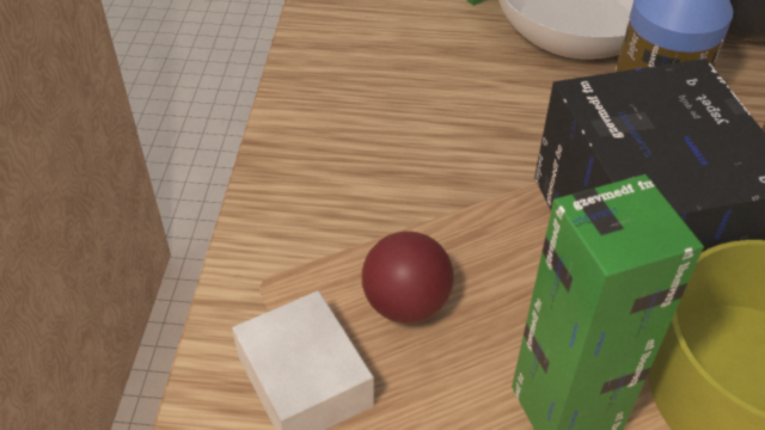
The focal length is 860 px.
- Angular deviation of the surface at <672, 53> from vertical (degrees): 1
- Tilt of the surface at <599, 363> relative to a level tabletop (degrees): 90
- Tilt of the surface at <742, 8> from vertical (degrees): 9
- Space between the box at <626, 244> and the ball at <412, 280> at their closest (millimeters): 54
